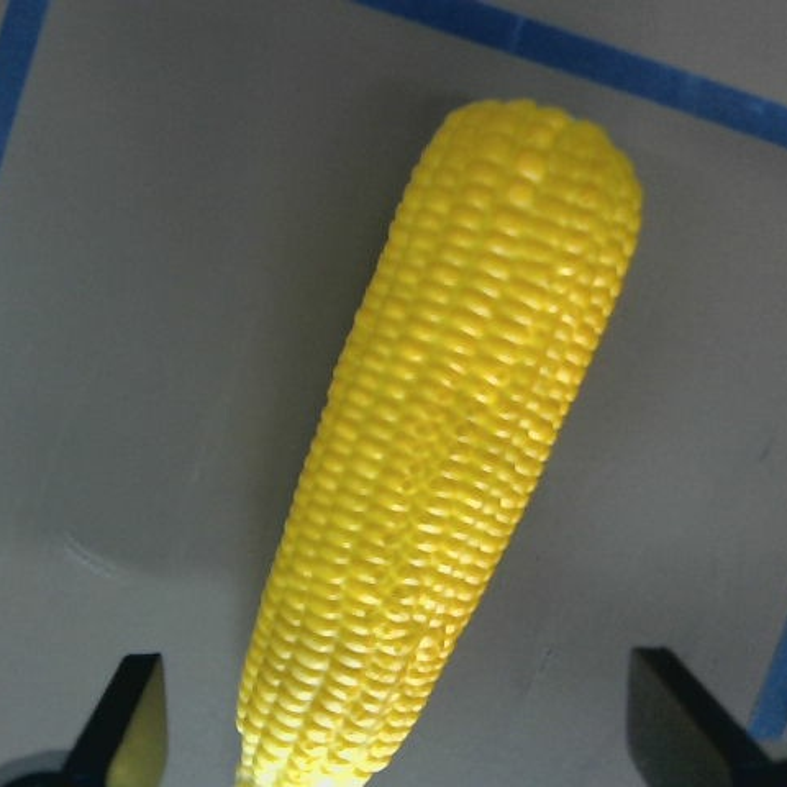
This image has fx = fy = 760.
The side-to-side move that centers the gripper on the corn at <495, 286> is 2 cm right.
